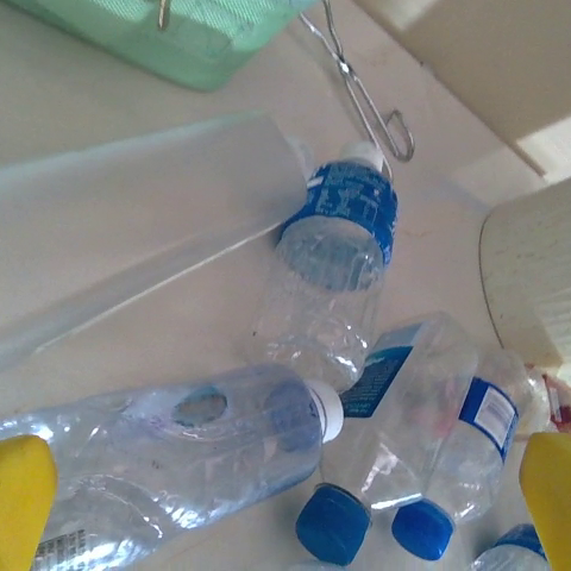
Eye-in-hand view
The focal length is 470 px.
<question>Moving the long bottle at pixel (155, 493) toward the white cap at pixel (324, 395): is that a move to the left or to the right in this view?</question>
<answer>right</answer>
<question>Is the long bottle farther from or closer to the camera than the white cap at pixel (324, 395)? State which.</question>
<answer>closer</answer>
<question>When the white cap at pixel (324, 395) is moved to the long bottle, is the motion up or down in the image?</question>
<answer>down</answer>
